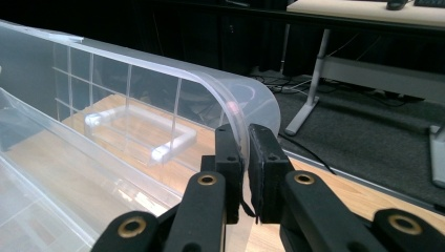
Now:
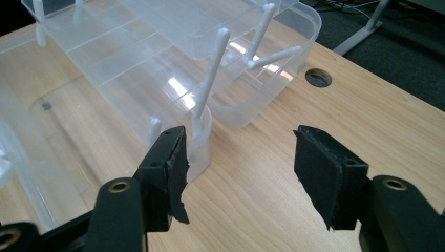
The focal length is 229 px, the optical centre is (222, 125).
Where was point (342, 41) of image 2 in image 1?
[292, 118]
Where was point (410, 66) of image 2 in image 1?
[357, 130]
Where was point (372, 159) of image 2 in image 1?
out of view
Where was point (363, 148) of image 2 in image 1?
out of view
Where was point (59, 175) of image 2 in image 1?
out of view
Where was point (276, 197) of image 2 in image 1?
out of view
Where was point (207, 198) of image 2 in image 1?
out of view
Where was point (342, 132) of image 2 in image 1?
out of view
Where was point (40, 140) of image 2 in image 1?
out of view
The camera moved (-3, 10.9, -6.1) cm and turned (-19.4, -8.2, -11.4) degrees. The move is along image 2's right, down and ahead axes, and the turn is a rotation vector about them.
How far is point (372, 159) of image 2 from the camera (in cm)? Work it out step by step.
Same point in image 1: out of view, so can't triangulate
Depth ~ 34.0 cm
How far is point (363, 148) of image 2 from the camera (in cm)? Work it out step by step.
Same point in image 1: out of view, so can't triangulate
Depth ~ 34.9 cm
